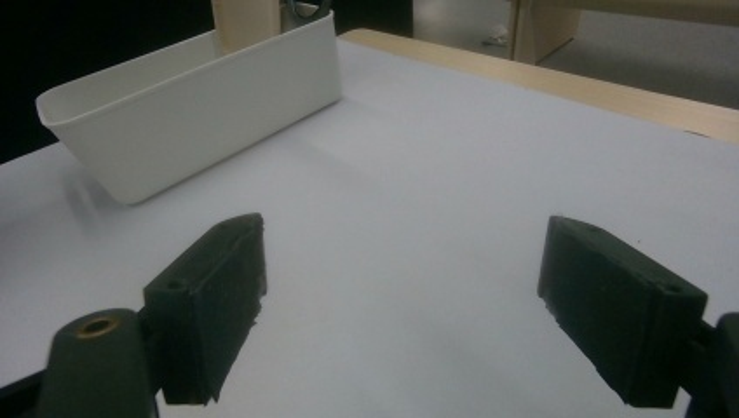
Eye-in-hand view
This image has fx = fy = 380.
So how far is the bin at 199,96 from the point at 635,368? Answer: 0.360 m
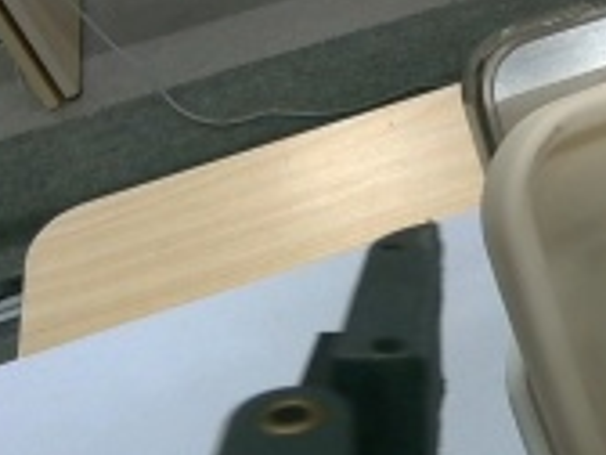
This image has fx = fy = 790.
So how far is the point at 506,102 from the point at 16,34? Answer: 1.597 m
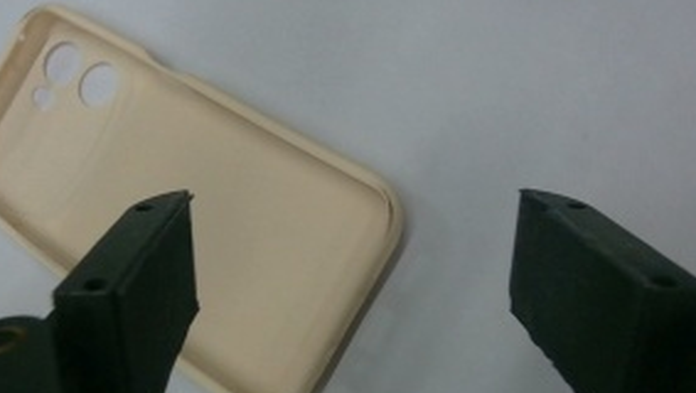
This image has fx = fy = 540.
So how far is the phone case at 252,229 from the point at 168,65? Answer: 0.072 m
